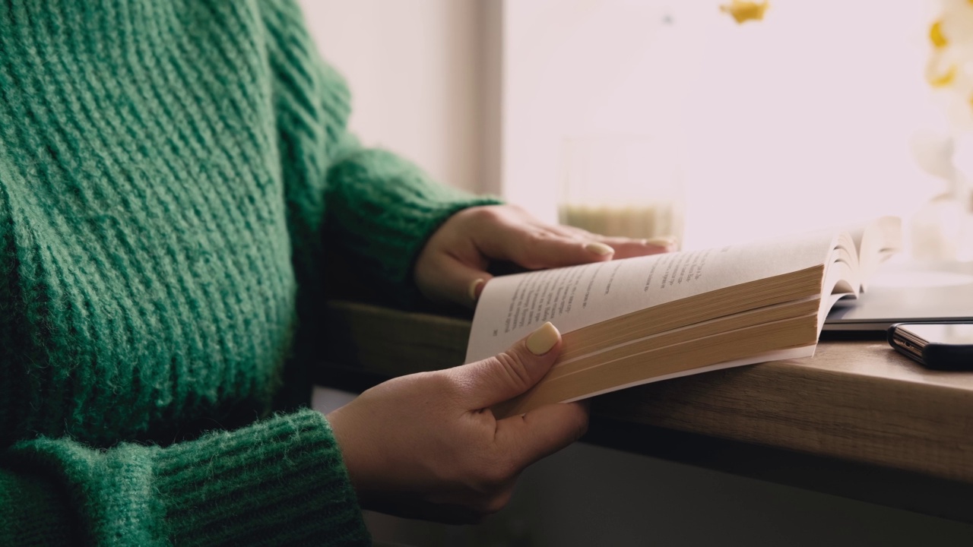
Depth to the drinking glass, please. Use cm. 73.6
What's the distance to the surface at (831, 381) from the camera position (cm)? 37.7
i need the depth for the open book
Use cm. 40.9
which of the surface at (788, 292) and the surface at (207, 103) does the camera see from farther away surface at (207, 103)
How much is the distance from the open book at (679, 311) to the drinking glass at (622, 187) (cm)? 33.6
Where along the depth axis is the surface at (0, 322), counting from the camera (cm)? 44.5
